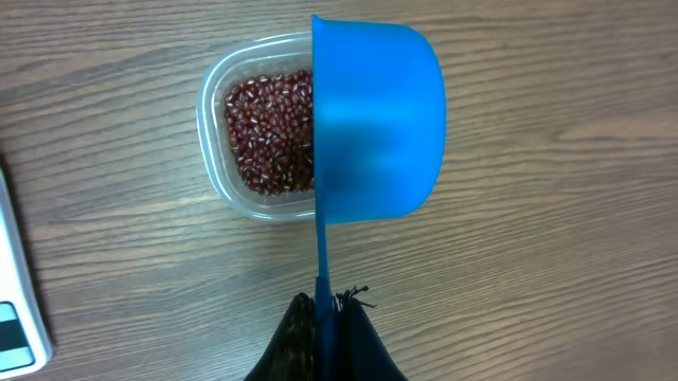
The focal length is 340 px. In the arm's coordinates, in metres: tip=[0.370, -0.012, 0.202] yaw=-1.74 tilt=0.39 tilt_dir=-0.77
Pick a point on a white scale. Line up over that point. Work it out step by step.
White scale: at (24, 340)
Where the gripper would land: (289, 219)
Gap right in the picture ≈ -0.190 m
Gap up in the picture ≈ -0.094 m
Picture right, in the arm's axes = (cos(yaw), sin(yaw)) = (cos(-1.74), sin(-1.74)) = (-0.168, -0.986)
Picture up, in the arm's axes = (-sin(yaw), cos(yaw)) = (0.986, -0.168)
Move = gap right * picture right + gap up * picture up = -0.190 * (-0.168, -0.986) + (-0.094) * (0.986, -0.168) = (-0.061, 0.203) m
Goal = tip + move = (0.370, -0.012) + (-0.061, 0.203) = (0.309, 0.191) m
Distance to move = sqrt((-0.061)^2 + 0.203^2) = 0.212 m
Already lined up (within 0.02 m)? 0.212 >= 0.02, so no
